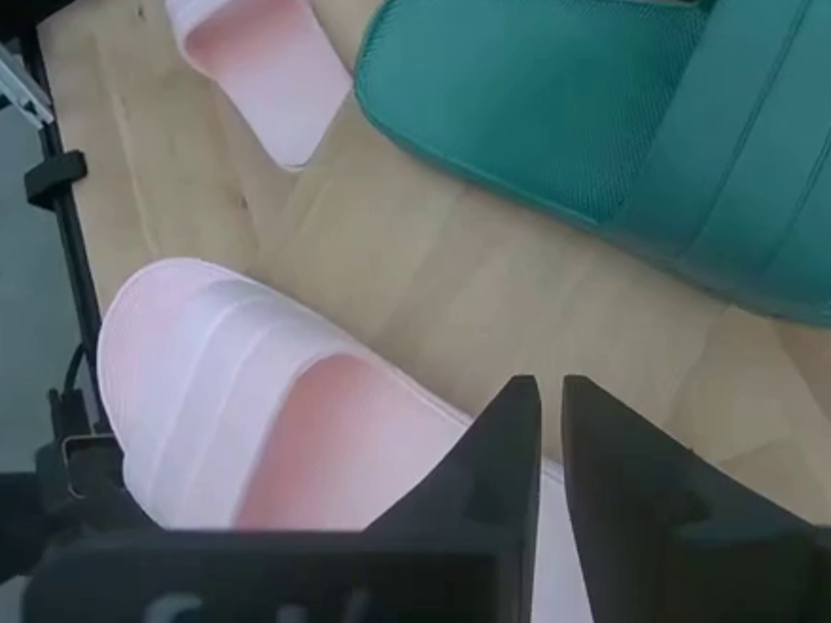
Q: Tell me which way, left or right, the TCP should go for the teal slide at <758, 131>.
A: right
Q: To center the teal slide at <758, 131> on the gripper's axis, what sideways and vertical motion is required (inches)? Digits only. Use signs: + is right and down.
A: 2.6, -1.4
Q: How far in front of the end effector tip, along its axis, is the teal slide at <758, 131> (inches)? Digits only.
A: 3.6
